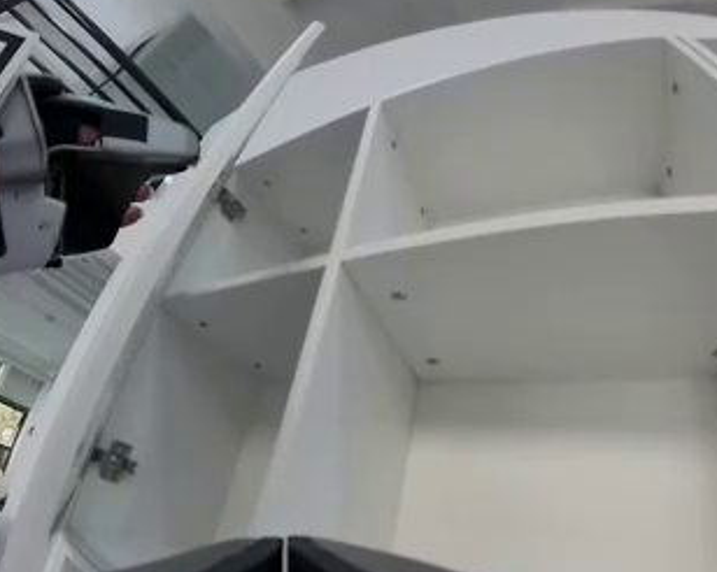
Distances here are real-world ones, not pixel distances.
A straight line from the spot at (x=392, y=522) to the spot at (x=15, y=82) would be 0.49 meters long.
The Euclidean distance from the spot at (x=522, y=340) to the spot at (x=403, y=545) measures 0.26 meters.
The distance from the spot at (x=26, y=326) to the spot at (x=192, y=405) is 4.18 meters.
